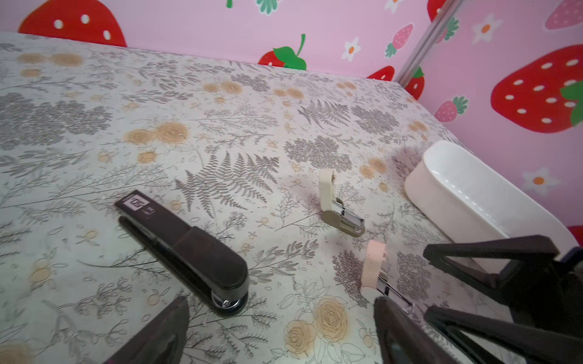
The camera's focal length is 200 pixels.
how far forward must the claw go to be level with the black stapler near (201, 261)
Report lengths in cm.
Still 6.1 cm.
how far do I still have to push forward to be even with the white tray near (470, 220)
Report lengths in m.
Estimated 0.183 m.
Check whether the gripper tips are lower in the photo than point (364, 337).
No.
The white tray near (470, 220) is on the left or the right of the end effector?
My answer: right.
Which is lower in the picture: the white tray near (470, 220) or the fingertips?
The fingertips are lower in the picture.
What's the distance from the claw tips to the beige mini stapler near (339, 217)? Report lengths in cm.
I'd put it at 19.7 cm.
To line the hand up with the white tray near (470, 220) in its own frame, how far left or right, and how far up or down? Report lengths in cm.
The sideways and vertical offset from the gripper's axis to the white tray near (470, 220) is 27.7 cm right and 8.2 cm down.
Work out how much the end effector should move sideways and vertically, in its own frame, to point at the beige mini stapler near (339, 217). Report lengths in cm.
Move the gripper 7.8 cm right and 6.7 cm down.
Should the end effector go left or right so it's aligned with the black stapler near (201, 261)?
For the black stapler near (201, 261), it's left.
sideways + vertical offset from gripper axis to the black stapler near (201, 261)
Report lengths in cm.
To center the black stapler near (201, 261) on the tool axis, the gripper moves 6.3 cm left and 3.2 cm down.
